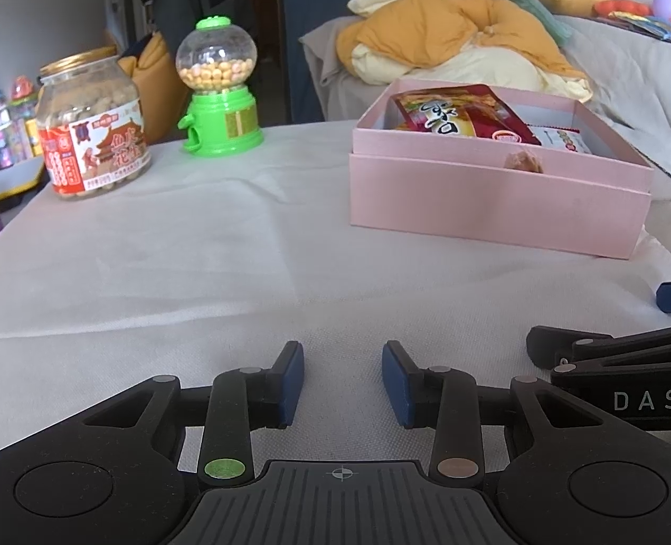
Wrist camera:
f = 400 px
[request] I'd like the distance from the camera to the pink box located at 498,198.
[reply] About 0.220 m.
[request] What's the camera's distance to the bag located at 461,114?
[reply] About 0.275 m.
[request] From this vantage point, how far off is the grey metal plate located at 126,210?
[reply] The camera can't see the grey metal plate from here.
[request] what's the real distance the white cloth located at 181,269 to the spot at 370,413
[reply] About 0.146 m.
